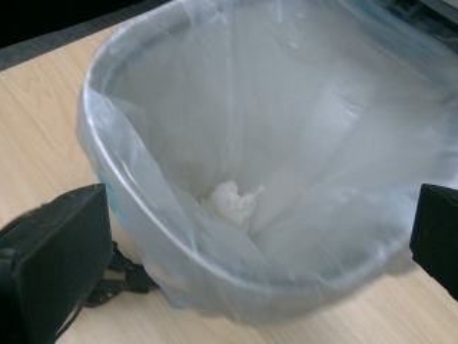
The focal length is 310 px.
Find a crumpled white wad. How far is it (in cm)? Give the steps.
Pixel: (232, 201)
Edges: (210, 191), (254, 209)
Size in pixels = sqrt((254 - 210)^2 + (209 - 191)^2) = 48 px
Actual size ≈ 5.6 cm
Distance from the camera = focal length * actual size / size in pixels = 310 * 5.6 / 48 = 36.2 cm
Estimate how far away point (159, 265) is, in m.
0.135
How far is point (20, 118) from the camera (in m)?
0.434
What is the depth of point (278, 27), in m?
0.239
